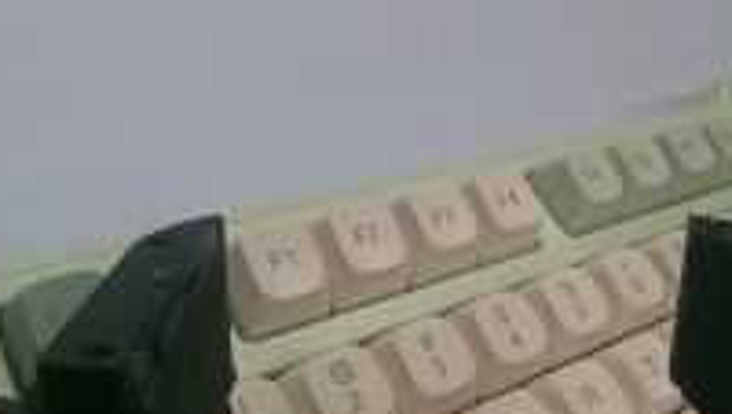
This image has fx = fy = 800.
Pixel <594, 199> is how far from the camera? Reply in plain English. Pixel <594, 199> sits 183 mm from the camera.
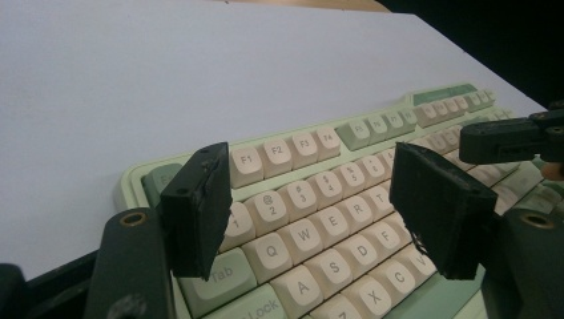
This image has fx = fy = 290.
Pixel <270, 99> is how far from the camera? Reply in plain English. Pixel <270, 99> sits 244 mm from the camera.
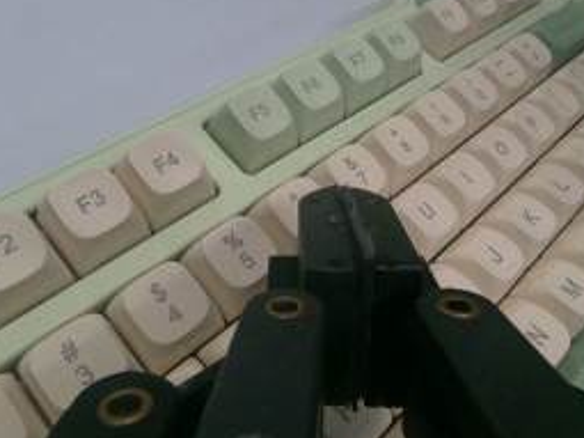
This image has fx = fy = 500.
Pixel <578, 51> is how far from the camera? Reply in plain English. Pixel <578, 51> sits 185 mm from the camera.
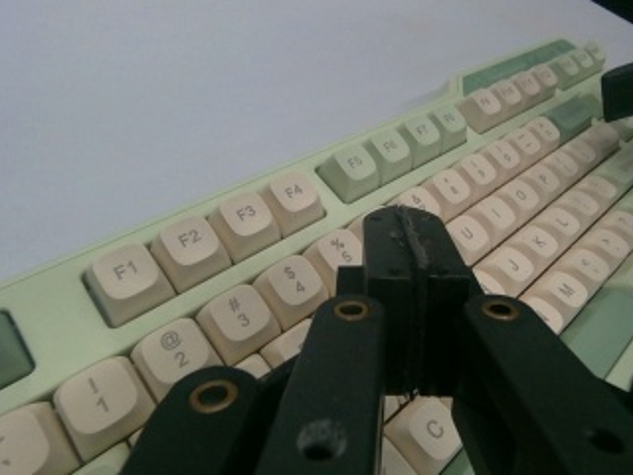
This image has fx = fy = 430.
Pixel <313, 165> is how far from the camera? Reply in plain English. Pixel <313, 165> sits 162 mm from the camera.
